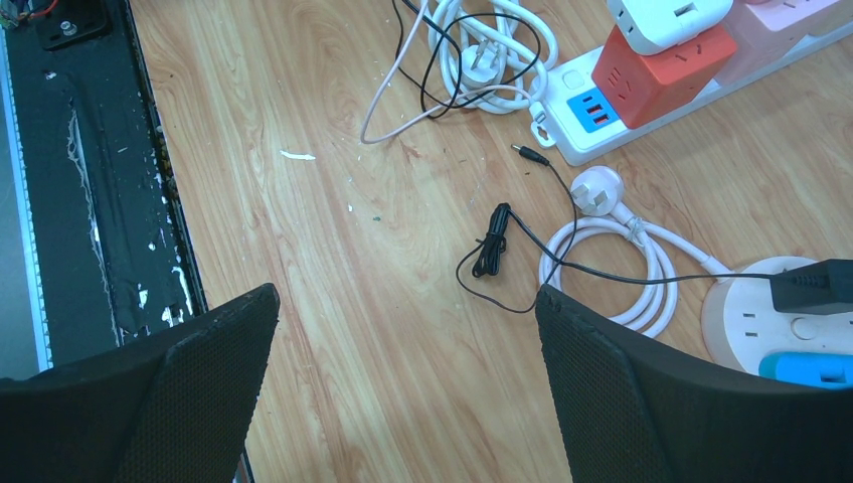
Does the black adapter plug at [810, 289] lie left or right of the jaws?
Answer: right
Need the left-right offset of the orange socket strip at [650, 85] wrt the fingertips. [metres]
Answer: right 0.158 metres
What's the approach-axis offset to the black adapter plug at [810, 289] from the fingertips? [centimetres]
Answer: about 6.4 centimetres
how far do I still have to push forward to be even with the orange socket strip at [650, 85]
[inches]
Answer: about 7.3 inches
